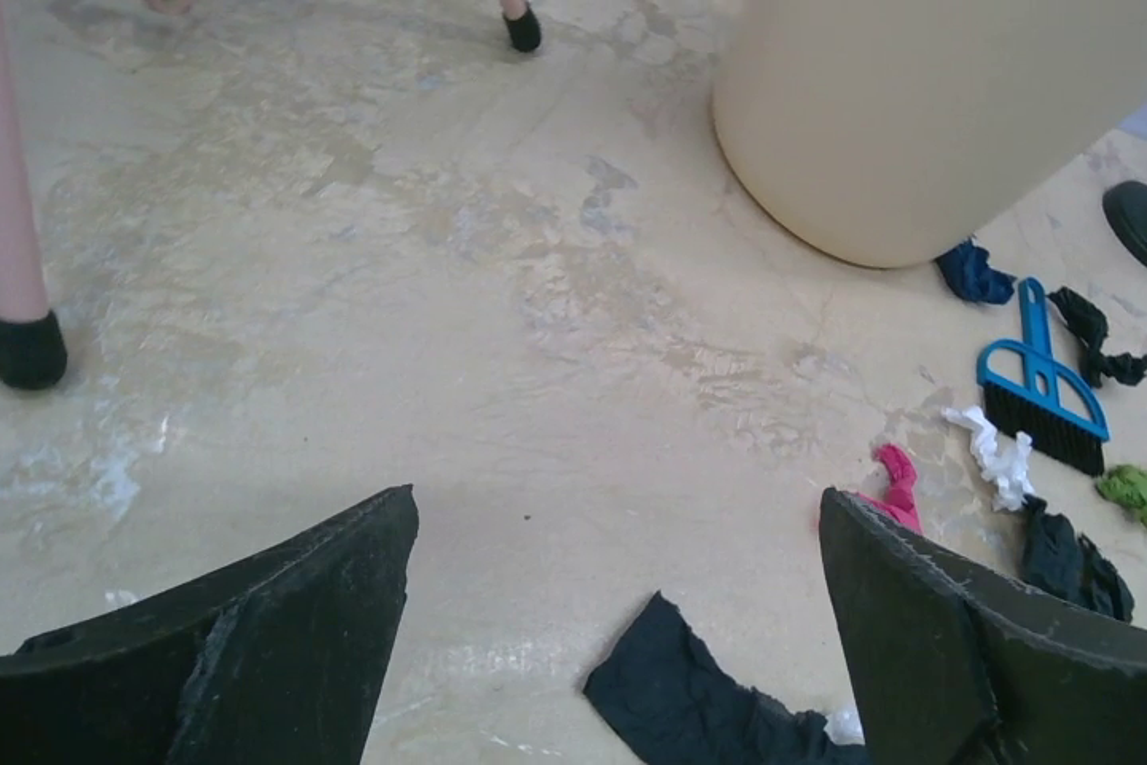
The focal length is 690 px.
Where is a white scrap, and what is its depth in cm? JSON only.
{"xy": [1002, 466], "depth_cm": 39.1}
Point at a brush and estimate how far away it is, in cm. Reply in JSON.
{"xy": [1025, 410], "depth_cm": 44.4}
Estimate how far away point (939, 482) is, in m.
0.393
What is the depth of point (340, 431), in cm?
27.5
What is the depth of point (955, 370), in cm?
44.3
